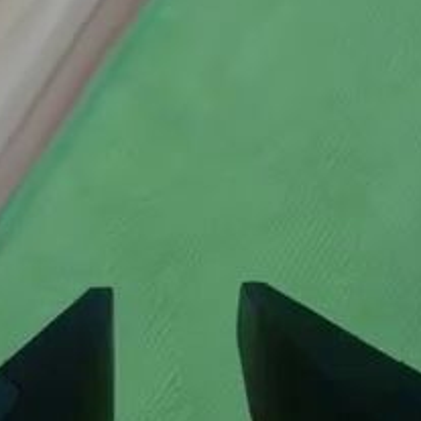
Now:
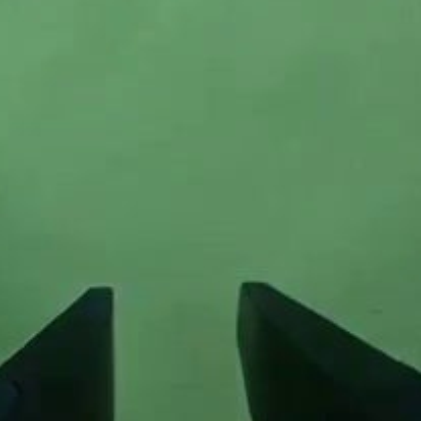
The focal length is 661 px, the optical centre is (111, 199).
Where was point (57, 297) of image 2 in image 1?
[236, 130]
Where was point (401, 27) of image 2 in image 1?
out of view
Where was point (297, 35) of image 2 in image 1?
out of view
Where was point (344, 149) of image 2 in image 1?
out of view
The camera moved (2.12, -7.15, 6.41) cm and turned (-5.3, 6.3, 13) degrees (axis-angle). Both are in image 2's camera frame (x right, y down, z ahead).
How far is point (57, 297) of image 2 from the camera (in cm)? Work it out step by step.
Match in image 1: (236, 130)
Lens distortion: small
Corrected for the turn = (236, 130) rotated by (5.3, -6.3, -13) degrees = (138, 51)
Shift in y = 51 - 297 = -246 px
Pixels from centre = 51 - 199 = -148 px
Depth = (focal length * move down - pixels from centre * move ahead) / shift = (661 * (-7.15) - (-148) * 6.41) / (-246) = (-4726.15 - (-948.68)) / (-246) = -3777.47 / (-246) = 15.4 cm
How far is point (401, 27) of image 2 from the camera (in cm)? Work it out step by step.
Match in image 1: out of view, so can't triangulate
Depth ≈ 15.2 cm
